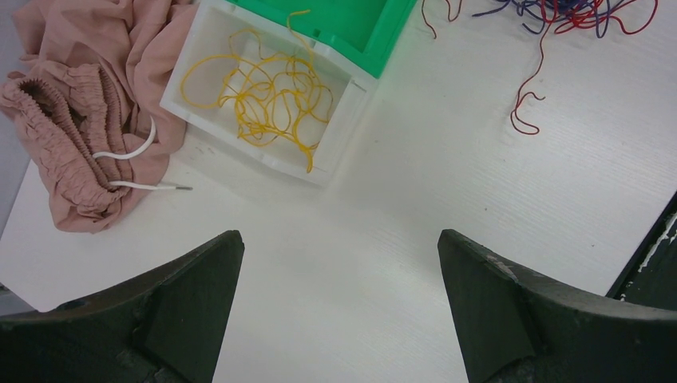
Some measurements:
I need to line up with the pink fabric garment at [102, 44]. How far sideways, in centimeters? Left by 26.3 centimeters.
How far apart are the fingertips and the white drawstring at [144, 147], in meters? 0.331 meters.
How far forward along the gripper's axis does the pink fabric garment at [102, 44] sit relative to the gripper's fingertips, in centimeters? 28.9 centimeters.
